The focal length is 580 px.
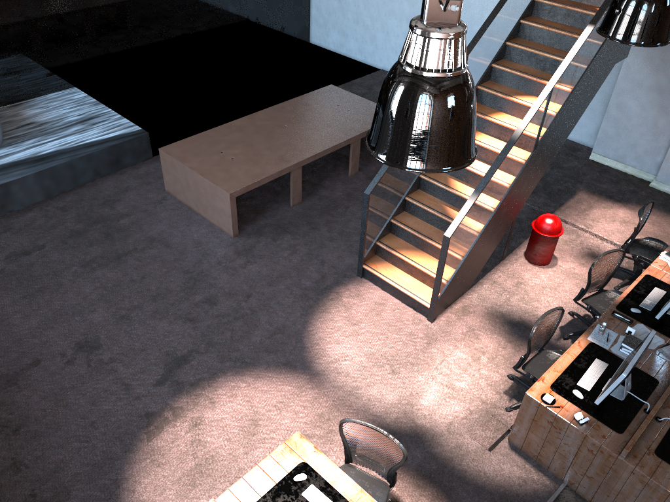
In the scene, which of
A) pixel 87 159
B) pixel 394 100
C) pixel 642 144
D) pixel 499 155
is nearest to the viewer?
pixel 394 100

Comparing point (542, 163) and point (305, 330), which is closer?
point (305, 330)

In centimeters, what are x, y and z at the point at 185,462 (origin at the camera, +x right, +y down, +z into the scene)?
(-138, 196, 536)

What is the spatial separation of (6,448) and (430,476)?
3939mm

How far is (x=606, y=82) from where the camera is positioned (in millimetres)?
9936

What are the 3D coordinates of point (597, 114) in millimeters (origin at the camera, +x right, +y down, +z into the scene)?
(4647, -2419, 10290)

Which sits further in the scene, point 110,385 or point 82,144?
point 82,144

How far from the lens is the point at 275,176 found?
810 cm

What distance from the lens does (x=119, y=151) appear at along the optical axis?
915cm

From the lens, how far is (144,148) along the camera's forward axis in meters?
9.46

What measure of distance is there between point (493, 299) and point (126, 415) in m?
4.46

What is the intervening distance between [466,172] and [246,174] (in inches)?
117

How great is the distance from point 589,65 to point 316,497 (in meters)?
5.73

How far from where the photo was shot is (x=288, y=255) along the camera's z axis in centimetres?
781

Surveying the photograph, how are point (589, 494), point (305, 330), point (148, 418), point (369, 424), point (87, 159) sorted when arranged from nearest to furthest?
1. point (369, 424)
2. point (589, 494)
3. point (148, 418)
4. point (305, 330)
5. point (87, 159)

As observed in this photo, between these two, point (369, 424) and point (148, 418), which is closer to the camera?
point (369, 424)

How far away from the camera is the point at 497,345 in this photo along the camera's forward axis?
263 inches

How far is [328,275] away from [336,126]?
9.49ft

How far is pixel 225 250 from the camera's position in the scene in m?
7.84

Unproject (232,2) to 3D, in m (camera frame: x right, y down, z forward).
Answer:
(-2.17, -5.27, 12.31)

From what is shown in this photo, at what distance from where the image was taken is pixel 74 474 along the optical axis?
17.2ft

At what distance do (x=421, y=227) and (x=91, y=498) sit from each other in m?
4.62

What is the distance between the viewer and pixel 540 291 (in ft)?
24.4
